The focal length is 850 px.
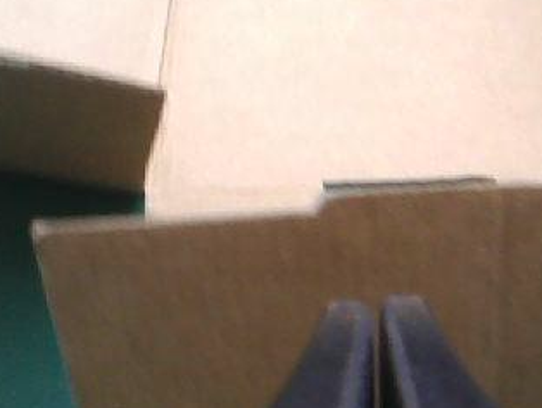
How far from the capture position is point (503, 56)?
320mm

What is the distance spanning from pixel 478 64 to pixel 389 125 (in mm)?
46

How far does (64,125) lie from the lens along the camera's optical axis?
0.261 m

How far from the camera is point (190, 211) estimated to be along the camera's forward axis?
0.967 ft

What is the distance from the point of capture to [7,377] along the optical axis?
0.272 m

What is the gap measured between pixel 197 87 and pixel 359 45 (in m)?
0.065

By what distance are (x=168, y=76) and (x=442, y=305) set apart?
0.654 feet

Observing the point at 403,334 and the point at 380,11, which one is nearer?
the point at 403,334

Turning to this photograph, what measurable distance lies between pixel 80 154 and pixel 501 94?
0.151 metres

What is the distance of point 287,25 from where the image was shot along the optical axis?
33.7 centimetres

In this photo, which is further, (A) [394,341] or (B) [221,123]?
(B) [221,123]

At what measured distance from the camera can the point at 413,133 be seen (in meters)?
0.305

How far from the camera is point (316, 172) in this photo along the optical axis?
0.300 meters

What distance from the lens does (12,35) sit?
0.343 meters

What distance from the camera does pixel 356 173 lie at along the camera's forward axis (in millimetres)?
298

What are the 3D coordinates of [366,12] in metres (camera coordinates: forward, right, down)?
(0.337, 0.038, -0.077)

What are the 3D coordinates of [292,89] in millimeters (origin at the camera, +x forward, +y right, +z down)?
(320, 8, -43)

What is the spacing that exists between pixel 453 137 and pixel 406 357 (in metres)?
0.215

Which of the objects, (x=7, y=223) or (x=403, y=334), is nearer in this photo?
(x=403, y=334)

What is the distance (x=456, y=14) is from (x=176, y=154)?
0.124m

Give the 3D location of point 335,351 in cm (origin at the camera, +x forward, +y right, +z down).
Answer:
(10.0, 0.8, 1.7)
